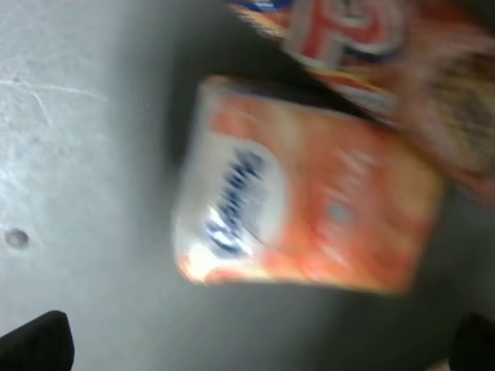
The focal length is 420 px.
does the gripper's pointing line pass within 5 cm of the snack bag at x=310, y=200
Yes
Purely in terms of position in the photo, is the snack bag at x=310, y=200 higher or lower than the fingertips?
Higher
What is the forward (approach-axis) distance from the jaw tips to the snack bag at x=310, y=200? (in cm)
Roughly 3.1 cm
